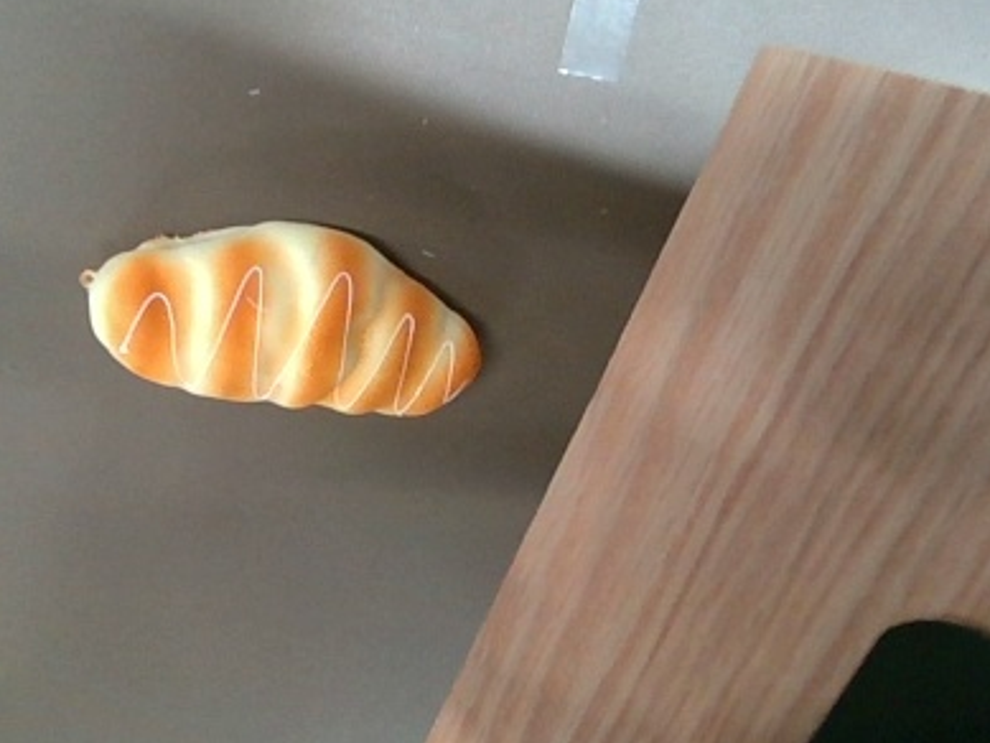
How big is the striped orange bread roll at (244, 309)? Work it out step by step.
Physical size ≈ 13.1 cm
Endpoints: (88, 292), (473, 334)
Size in the image = √((473 - 88)² + (334 - 292)²) = 387 px
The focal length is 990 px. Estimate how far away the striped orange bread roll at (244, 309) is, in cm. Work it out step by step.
Distance = focal length × physical size / size in the image = 990 × 13.1 / 387 = 33.5 cm
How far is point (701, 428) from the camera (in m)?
0.166
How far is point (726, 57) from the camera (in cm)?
35.5
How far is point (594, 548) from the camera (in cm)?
18.4
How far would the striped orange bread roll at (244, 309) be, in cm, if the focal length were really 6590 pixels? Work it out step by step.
Distance = focal length × physical size / size in the image = 6590 × 13.1 / 387 = 223.1 cm
